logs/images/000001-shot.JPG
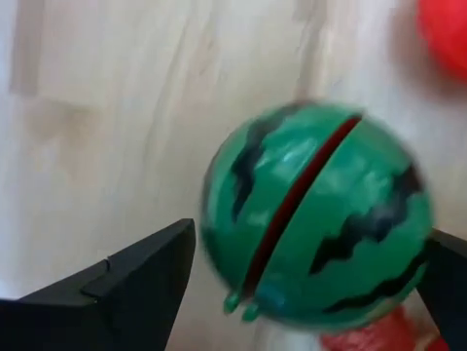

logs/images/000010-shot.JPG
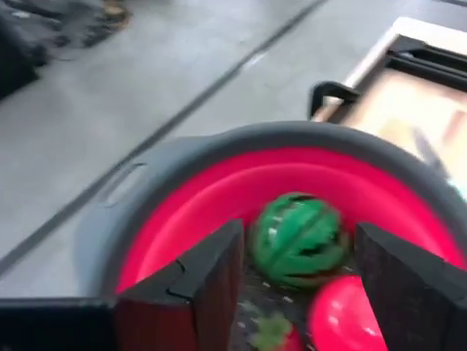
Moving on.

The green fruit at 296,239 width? Roughly 5.7 cm.
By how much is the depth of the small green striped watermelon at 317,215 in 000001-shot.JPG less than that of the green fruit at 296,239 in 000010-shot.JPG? 11.1 cm.
